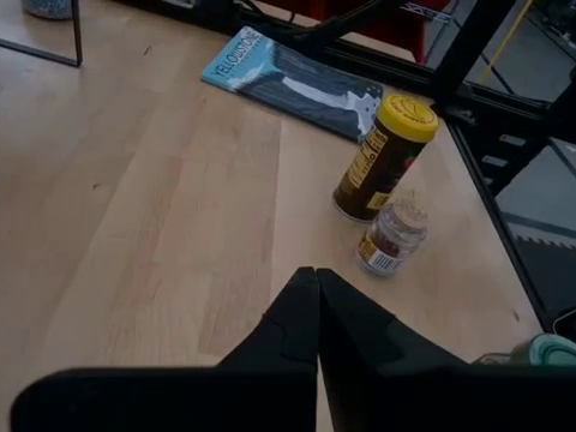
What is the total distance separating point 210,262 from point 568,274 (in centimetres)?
188.3

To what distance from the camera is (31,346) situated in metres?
0.21

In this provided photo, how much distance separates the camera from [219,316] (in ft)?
0.83

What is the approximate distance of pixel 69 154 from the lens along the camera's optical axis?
311mm

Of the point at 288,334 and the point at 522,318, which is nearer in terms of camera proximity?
the point at 288,334

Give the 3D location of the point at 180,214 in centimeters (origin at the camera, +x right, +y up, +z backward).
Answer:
(-8.4, 0.1, -30.2)

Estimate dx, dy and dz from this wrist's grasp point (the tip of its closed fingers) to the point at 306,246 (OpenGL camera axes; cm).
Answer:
(0.6, -0.5, -20.8)

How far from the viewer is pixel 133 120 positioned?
36.4cm

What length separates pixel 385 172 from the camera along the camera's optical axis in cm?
32.5

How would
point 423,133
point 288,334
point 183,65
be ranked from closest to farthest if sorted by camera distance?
point 288,334
point 423,133
point 183,65

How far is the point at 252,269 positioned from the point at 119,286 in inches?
3.59

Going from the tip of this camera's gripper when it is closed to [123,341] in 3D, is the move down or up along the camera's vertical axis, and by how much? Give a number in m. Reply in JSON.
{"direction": "down", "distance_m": 0.053}

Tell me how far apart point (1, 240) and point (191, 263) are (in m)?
0.12

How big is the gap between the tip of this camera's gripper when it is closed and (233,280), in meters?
0.17

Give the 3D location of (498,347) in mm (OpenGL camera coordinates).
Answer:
(164, -103, -302)

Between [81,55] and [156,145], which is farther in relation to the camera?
[81,55]

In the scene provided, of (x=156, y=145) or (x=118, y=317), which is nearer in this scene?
(x=118, y=317)

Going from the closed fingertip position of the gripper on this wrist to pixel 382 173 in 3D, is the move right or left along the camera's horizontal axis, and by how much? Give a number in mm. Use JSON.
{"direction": "right", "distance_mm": 70}

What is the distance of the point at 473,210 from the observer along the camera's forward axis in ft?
1.40

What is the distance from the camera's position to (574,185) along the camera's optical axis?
2353 mm

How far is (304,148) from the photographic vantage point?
41.2 cm

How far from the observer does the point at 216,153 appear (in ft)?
1.20

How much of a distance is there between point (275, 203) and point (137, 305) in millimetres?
147

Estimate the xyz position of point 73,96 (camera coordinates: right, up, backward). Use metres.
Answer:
(-0.202, 0.112, -0.362)

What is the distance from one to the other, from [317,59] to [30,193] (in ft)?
1.39

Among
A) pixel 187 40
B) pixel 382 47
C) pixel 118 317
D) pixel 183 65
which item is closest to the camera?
pixel 118 317

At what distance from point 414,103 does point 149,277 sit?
24.0cm
